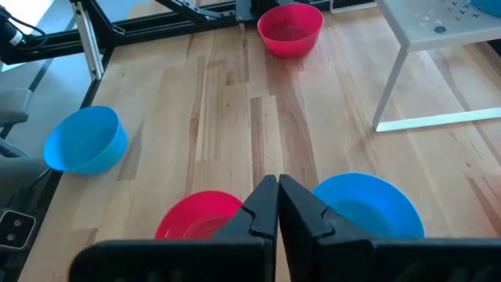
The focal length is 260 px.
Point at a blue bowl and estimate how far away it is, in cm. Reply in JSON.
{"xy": [86, 143], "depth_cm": 44.5}
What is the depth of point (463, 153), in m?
0.334
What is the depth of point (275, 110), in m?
0.423
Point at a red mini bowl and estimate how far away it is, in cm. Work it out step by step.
Location: (290, 24)
Opposite edges: (258, 30), (319, 30)
Size in pixels = 319 − 258 = 61 px
Actual size ≈ 11.2 cm
Distance = focal length × actual size ÷ size in pixels = 260 × 11.2 ÷ 61 = 47.7 cm
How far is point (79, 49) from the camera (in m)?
0.606
